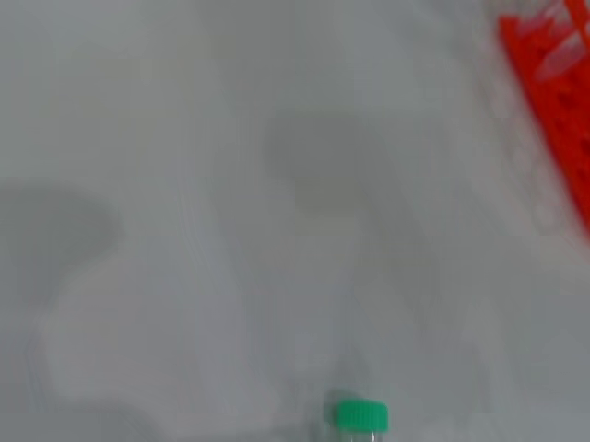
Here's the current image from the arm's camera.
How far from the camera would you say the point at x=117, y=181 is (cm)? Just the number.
23.3
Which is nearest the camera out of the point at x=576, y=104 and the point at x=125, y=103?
point at x=125, y=103
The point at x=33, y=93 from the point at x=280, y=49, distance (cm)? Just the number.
12.3
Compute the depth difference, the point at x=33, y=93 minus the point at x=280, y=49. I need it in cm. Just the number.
-5.8
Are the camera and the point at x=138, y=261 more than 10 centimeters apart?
yes
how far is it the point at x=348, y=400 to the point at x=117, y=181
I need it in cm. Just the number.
13.4
